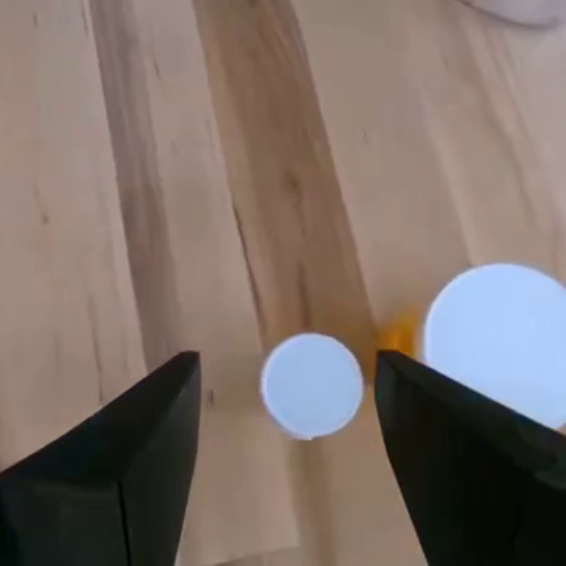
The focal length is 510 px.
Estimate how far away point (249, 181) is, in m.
0.203
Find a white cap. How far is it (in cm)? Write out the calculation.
Pixel: (310, 376)
Endpoints: (275, 348), (348, 422)
Size in the image = sqrt((348 - 275)^2 + (422 - 348)^2) = 104 px
Physical size: about 2.6 cm
Depth = focal length * physical size / size in the image = 510 * 2.6 / 104 = 12.8 cm
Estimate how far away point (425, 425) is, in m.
0.081
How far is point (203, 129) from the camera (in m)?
0.207
